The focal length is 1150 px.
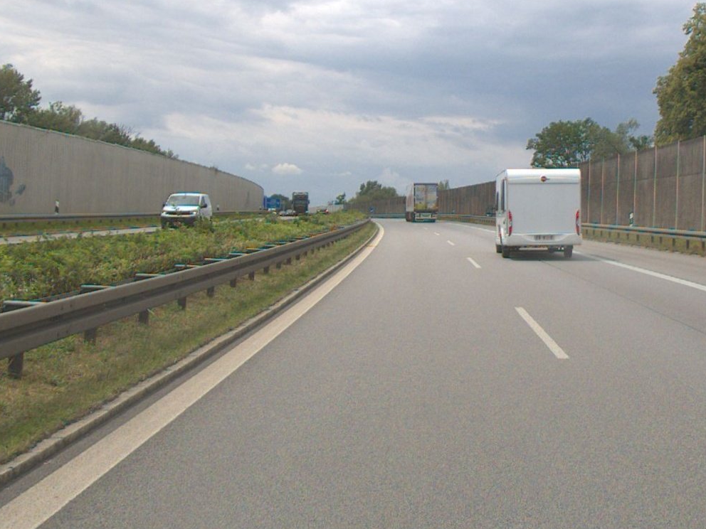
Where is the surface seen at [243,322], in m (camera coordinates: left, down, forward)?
(1.36, 0.69, 14.75)

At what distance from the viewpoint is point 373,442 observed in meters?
7.68

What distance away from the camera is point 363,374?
425 inches

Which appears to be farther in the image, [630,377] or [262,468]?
[630,377]

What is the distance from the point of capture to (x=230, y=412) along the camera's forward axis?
29.0 feet

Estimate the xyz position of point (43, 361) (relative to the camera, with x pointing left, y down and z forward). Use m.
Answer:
(2.56, 0.76, 9.93)

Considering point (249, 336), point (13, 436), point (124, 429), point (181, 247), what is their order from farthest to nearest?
point (181, 247) → point (249, 336) → point (124, 429) → point (13, 436)

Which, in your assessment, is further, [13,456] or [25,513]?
[13,456]

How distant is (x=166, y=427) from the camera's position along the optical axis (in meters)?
8.34

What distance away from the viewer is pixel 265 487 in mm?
6482

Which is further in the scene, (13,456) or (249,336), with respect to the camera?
(249,336)

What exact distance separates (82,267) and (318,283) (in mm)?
12142

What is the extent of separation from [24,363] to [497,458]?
4.13m

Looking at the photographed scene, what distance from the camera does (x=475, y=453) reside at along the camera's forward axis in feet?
23.9

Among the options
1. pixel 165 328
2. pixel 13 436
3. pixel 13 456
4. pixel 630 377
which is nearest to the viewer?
pixel 13 456

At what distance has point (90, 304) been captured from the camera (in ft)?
31.9

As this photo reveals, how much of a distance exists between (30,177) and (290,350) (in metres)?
44.5

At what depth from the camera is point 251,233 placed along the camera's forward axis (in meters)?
25.0

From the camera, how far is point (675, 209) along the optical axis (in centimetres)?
4885

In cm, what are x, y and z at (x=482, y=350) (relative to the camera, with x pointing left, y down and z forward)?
(-141, 89, 1246)

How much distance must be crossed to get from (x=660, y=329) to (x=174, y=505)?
9.42 meters

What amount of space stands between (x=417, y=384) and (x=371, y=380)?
501mm

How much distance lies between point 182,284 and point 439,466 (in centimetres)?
705
